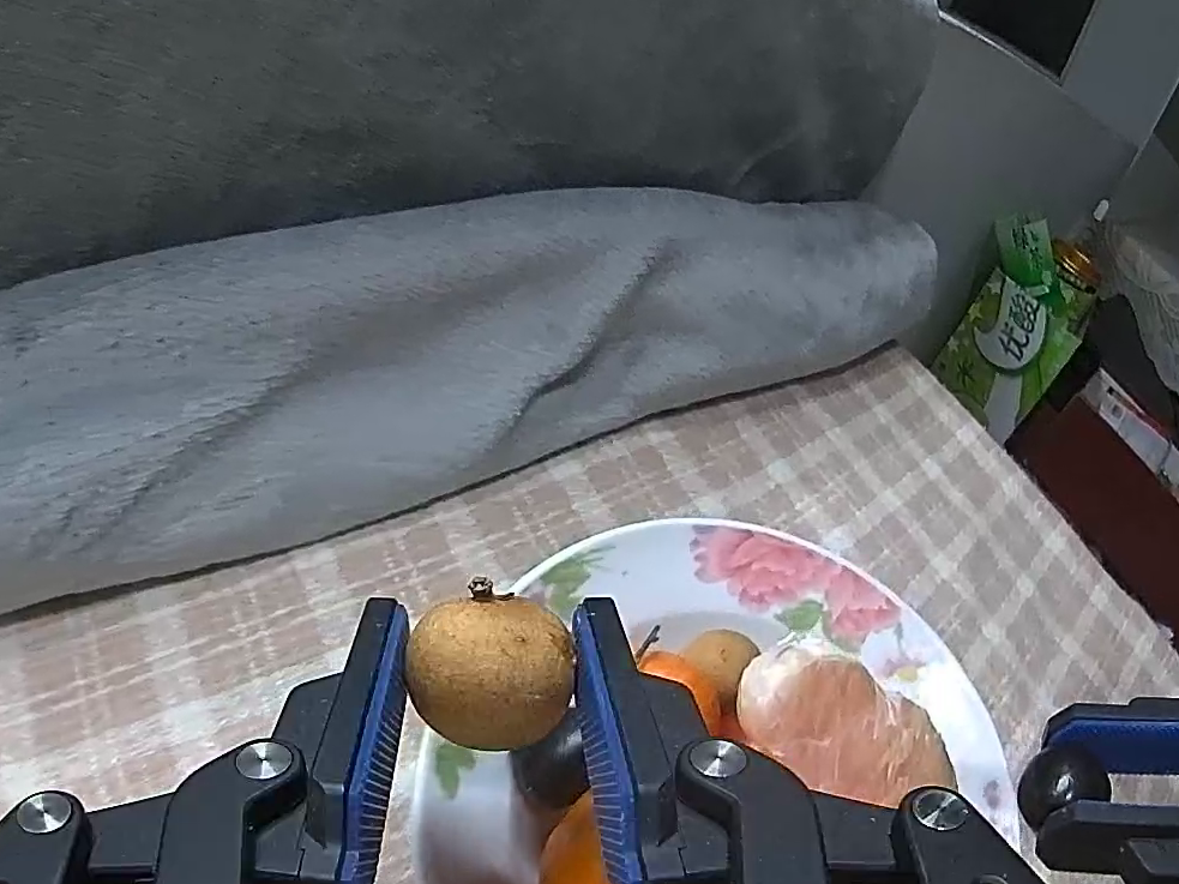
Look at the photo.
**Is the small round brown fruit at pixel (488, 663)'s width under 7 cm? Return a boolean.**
True

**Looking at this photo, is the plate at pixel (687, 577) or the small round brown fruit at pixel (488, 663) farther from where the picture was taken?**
The plate sits farther back.

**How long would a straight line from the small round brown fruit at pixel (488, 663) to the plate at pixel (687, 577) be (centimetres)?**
Estimated: 11.6 cm.

